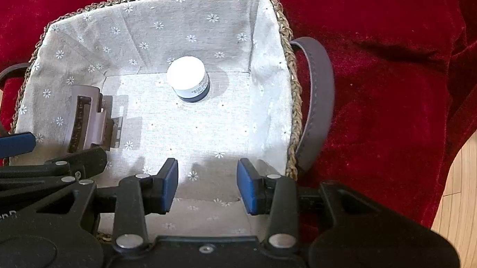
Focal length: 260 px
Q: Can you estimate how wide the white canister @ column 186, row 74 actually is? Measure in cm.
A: 3.4 centimeters
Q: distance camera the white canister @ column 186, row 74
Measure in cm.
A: 23.7 centimeters
